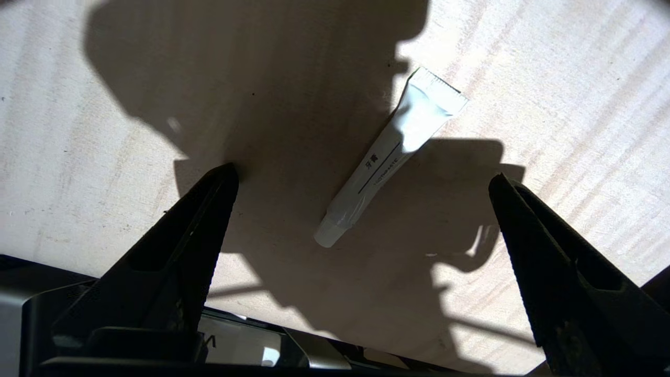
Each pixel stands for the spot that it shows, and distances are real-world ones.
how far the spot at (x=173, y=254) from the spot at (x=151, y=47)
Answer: Around 0.062 m
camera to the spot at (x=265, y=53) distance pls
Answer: Around 0.099 m
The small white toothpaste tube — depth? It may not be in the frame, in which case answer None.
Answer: Around 0.115 m
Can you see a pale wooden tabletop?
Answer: Yes
